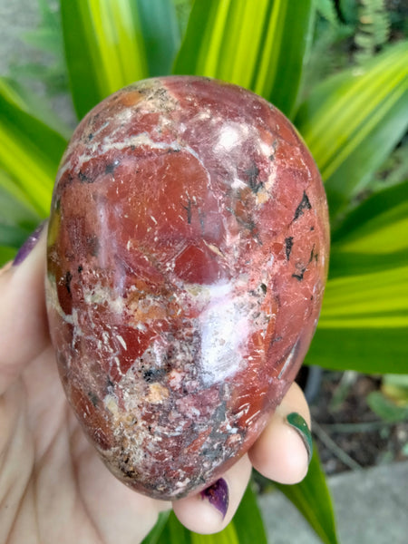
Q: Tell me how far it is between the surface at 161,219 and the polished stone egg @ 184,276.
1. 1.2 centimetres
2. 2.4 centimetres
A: 1
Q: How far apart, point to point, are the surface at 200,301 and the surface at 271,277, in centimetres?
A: 1.6 centimetres
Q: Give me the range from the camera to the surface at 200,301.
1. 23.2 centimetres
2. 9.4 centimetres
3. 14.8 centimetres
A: 3
